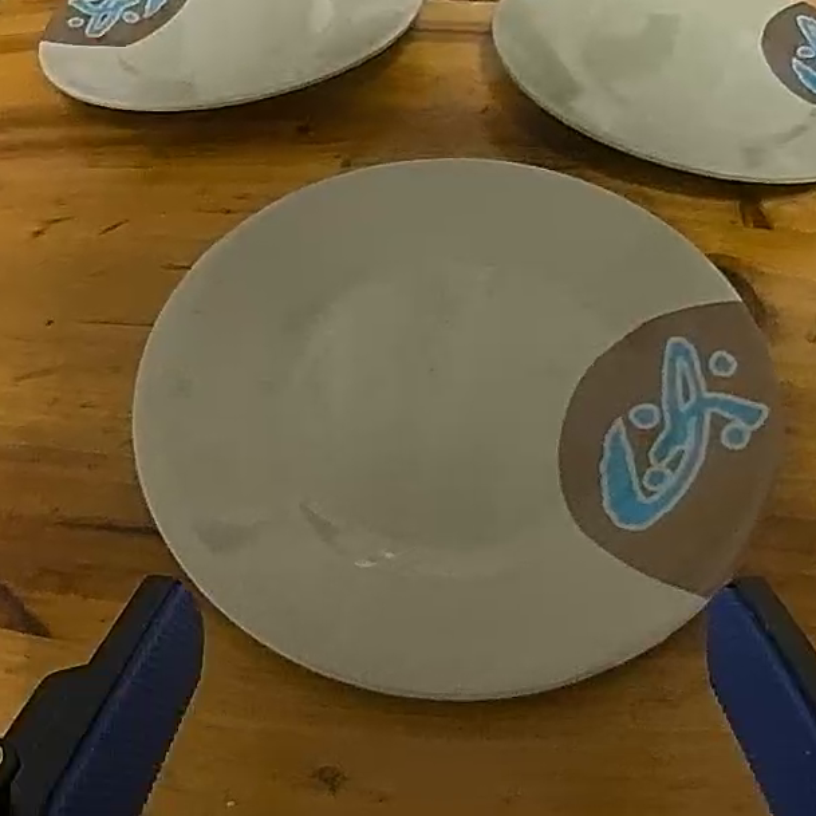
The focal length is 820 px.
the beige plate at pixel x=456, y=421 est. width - 146 millimetres
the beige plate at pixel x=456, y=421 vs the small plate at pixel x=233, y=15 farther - the small plate
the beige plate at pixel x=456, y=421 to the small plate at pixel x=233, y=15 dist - 207 millimetres
